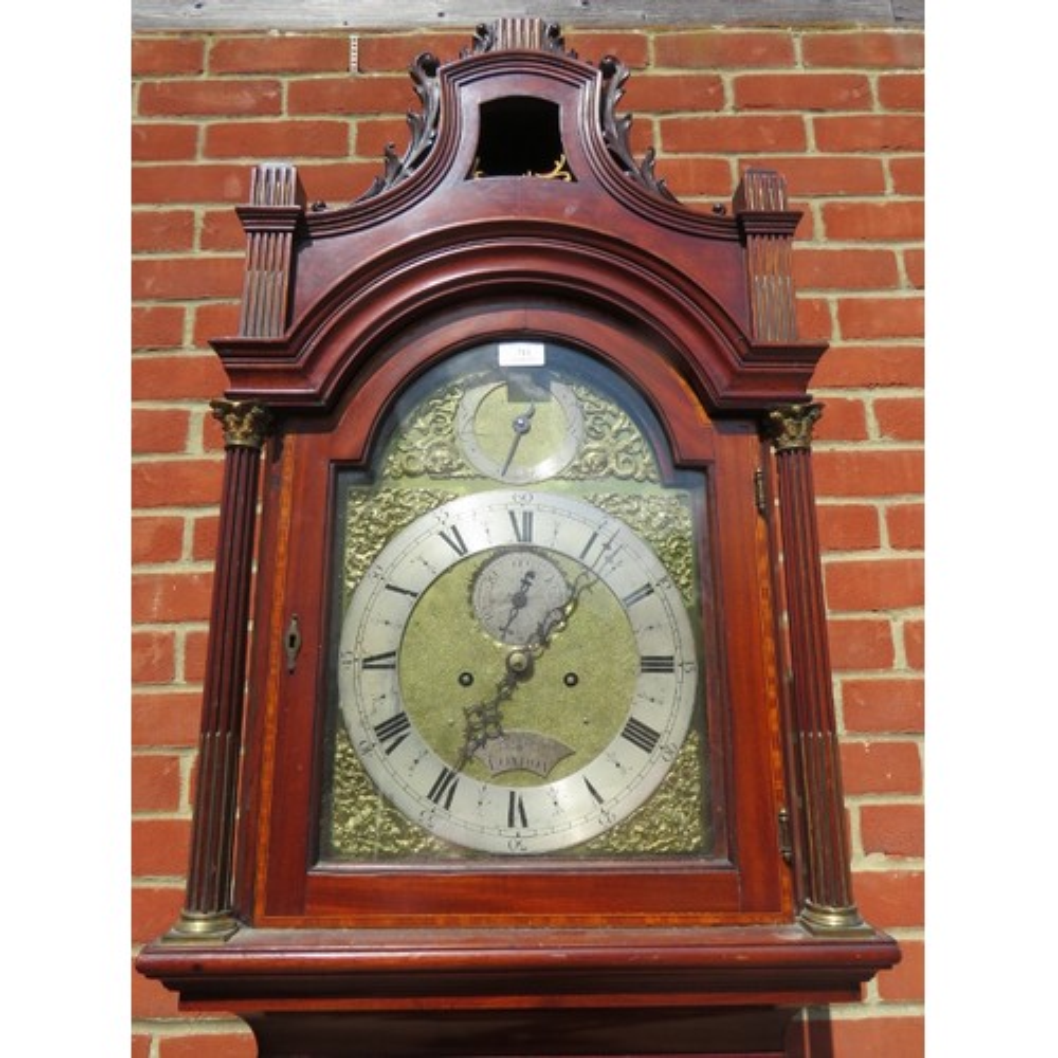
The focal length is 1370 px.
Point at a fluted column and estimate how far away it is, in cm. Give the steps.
Position in the image: (223, 684)
Edges: (206, 938), (244, 405)
Apparent span = sqrt((244 - 206)^2 + (938 - 405)^2) = 534 px
Real span ≈ 49.1 cm
Distance = focal length * real span / apparent span = 1370 * 49.1 / 534 = 126.0 cm
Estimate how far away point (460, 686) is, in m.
1.289
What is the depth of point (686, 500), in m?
1.337
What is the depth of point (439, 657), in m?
1.295
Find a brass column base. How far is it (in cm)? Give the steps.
Position in the image: (202, 927)
Edges: (161, 938), (240, 923)
Apparent span = sqrt((240 - 161)^2 + (938 - 923)^2) = 80 px
Real span ≈ 7.0 cm
Distance = focal length * real span / apparent span = 1370 * 7.0 / 80 = 119.9 cm
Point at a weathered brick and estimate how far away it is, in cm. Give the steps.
Position in the image: (210, 98)
Edges: (140, 98), (282, 96)
Apparent span = sqrt((282 - 140)^2 + (98 - 96)^2) = 142 px
Real span ≈ 18.0 cm
Distance = focal length * real span / apparent span = 1370 * 18.0 / 142 = 173.7 cm
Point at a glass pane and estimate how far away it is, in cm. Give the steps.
Position in the image: (519, 625)
Edges: (506, 858), (527, 341)
Apparent span = sqrt((527 - 506)^2 + (858 - 341)^2) = 517 px
Real span ≈ 49.3 cm
Distance = focal length * real span / apparent span = 1370 * 49.3 / 517 = 130.6 cm
